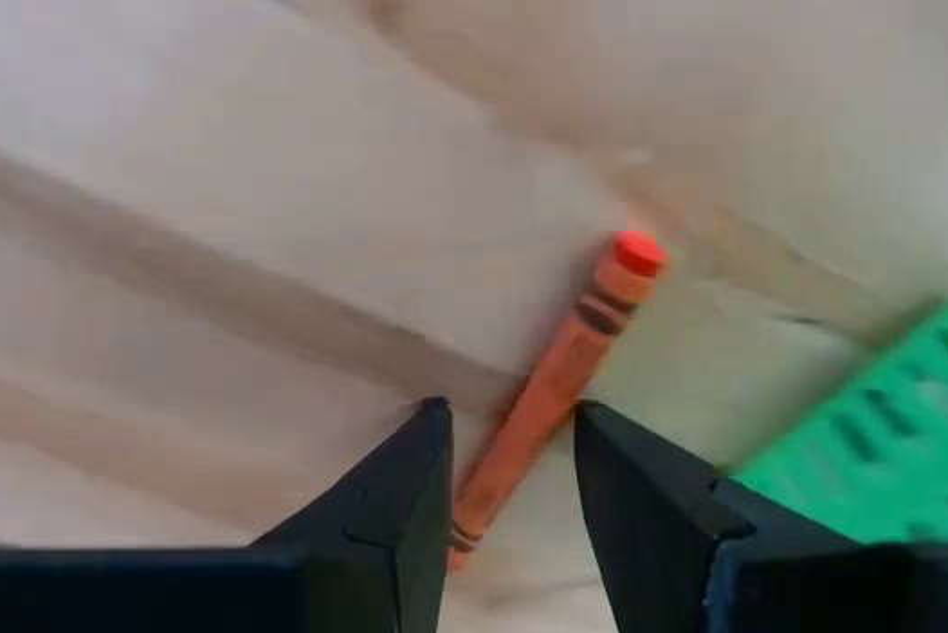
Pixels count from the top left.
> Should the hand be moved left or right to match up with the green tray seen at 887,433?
Confirmed: right.
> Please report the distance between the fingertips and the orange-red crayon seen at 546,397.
I estimate 0.3 inches.
